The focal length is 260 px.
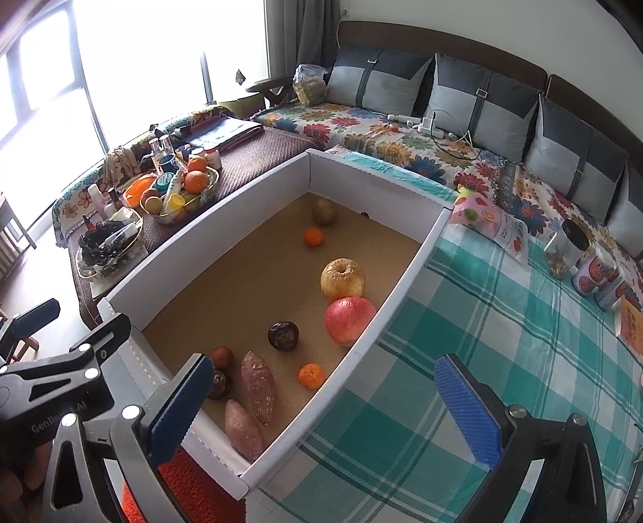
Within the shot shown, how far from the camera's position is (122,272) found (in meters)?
0.515

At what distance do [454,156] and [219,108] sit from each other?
1.158 metres

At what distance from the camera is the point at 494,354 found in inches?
12.69

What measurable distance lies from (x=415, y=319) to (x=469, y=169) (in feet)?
2.561

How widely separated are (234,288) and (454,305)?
0.357m

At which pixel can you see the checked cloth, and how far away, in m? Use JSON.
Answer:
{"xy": [510, 340], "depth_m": 0.334}

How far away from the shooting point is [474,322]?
1.184 ft

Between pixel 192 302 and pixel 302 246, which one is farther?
pixel 302 246

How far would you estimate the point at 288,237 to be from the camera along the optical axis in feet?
1.551

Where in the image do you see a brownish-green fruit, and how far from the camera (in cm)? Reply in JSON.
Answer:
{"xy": [325, 211], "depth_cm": 47.4}

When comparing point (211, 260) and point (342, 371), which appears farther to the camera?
point (211, 260)

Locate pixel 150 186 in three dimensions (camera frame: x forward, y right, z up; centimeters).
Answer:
(65.9, -52.4, 24.2)

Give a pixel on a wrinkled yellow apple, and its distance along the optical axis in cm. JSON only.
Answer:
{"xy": [342, 279], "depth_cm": 35.3}

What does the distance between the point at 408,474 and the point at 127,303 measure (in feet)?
1.460

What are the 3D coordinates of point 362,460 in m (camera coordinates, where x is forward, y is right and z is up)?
(0.242, 0.049, -0.235)

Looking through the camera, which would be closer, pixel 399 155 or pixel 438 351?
pixel 438 351

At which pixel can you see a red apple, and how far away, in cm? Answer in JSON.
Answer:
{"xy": [349, 319], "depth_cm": 29.9}

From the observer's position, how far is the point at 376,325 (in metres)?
0.257

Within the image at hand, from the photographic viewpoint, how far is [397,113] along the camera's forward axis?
1170 mm

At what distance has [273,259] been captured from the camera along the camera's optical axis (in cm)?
43.9

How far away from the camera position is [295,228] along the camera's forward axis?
0.490m
